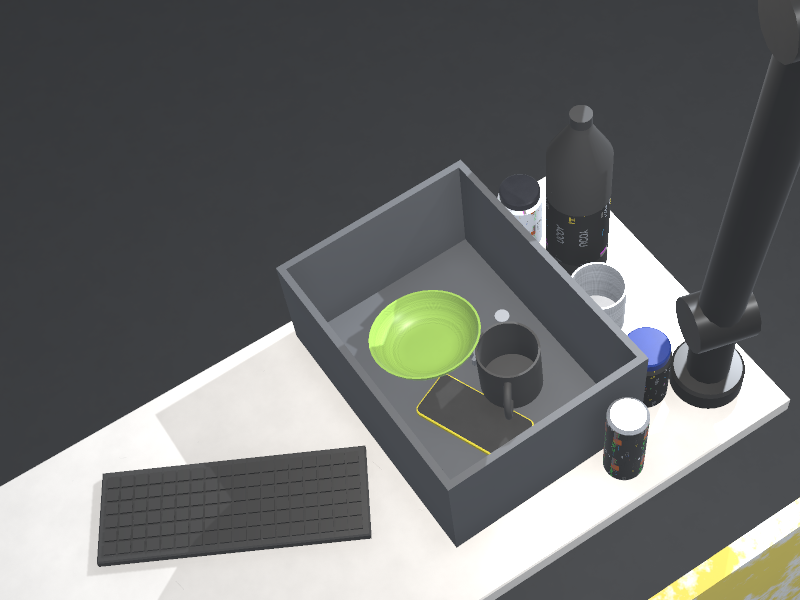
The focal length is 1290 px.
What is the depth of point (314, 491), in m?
1.693
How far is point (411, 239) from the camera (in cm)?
183.1
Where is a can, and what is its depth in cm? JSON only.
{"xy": [625, 438], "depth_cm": 157.8}
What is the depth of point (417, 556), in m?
1.648
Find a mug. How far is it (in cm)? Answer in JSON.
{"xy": [509, 358], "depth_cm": 177.2}
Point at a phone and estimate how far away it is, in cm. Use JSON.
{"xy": [469, 415], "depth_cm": 174.0}
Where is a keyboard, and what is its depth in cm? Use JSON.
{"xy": [234, 506], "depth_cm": 169.2}
